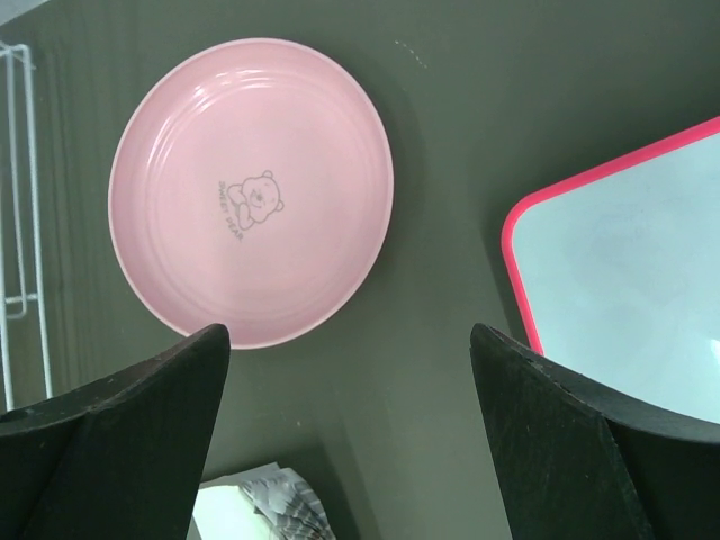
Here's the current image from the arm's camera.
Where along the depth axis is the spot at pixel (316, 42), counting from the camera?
Close to 11.7in.
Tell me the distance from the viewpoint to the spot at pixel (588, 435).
The spot at pixel (588, 435) sits about 3.0in away.
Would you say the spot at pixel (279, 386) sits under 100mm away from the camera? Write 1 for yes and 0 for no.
0
